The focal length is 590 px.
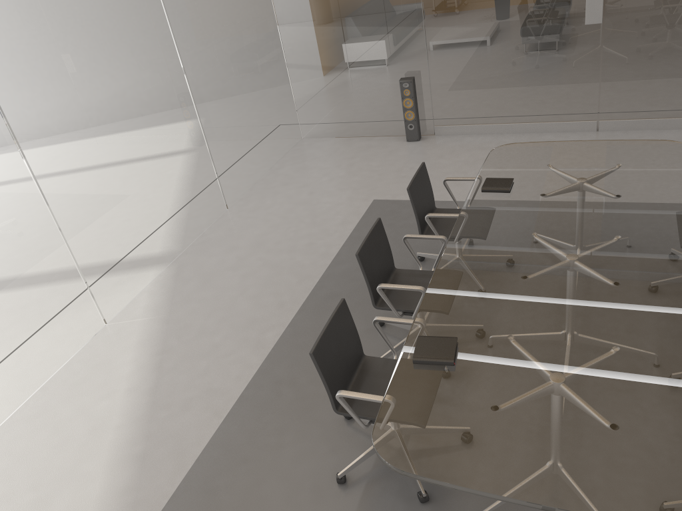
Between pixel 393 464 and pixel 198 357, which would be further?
pixel 198 357

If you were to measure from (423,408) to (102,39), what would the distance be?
12.2ft

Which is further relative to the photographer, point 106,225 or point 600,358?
point 106,225

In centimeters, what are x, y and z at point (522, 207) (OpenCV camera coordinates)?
(111, -30, 361)

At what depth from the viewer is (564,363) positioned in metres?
2.47

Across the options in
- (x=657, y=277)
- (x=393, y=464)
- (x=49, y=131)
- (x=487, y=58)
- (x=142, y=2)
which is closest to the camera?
(x=393, y=464)

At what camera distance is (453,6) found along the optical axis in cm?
594

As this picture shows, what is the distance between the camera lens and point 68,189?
4254 mm

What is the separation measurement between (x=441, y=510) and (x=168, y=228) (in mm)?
3498

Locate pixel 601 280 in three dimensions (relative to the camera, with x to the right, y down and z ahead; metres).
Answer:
(1.27, 0.12, 2.88)

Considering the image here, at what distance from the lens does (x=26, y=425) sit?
382 cm

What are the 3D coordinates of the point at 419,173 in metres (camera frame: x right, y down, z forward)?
(0.55, -0.58, 4.14)

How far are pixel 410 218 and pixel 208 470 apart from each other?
2.83 meters

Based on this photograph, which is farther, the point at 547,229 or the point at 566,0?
the point at 566,0

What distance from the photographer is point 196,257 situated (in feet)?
17.5

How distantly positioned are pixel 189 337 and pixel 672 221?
321 cm

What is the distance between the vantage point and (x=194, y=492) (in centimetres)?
313

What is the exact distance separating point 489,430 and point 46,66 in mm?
3691

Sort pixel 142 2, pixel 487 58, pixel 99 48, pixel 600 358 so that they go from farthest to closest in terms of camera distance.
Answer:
pixel 487 58 > pixel 142 2 > pixel 99 48 > pixel 600 358

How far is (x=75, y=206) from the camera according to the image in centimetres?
432

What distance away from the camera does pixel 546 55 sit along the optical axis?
587 centimetres

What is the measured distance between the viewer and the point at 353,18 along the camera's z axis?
6391 millimetres

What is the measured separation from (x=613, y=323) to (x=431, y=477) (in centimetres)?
113
